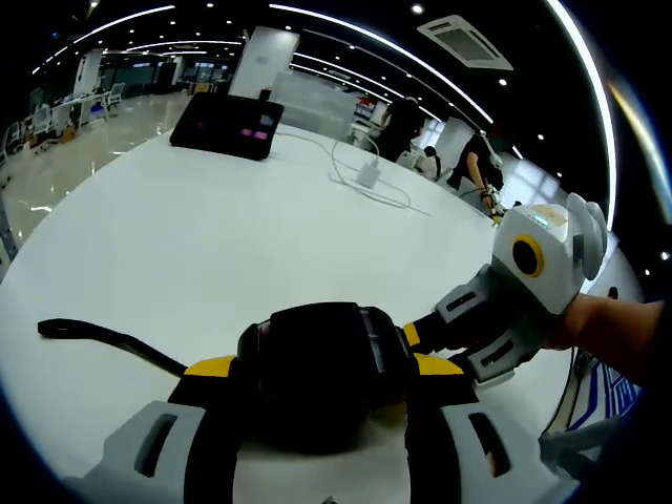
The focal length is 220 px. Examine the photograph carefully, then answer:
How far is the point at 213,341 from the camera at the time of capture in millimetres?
136

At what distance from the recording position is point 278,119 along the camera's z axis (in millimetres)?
409

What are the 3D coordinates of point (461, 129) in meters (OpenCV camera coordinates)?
(3.651, -3.461, 4.661)

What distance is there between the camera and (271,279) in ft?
0.665

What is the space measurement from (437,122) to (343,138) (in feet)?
20.014

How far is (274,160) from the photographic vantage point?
17.92 inches

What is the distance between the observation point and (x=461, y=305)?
0.147 m

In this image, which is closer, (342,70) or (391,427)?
(391,427)

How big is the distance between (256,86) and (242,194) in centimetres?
479.2

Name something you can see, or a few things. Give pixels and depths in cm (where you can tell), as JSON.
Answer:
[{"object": "thin black strap", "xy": [100, 336]}, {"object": "tape measure", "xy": [316, 358], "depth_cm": 7.6}]

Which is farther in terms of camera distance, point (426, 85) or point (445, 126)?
point (445, 126)

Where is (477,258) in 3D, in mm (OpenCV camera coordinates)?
(380, 11, 484)

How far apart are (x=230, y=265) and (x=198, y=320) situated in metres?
0.067

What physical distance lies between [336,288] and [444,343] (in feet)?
0.394

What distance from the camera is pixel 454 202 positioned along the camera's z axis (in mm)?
998

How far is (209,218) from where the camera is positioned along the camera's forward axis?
0.233 meters

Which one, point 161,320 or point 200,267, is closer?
point 161,320

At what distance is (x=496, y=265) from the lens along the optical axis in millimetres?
133
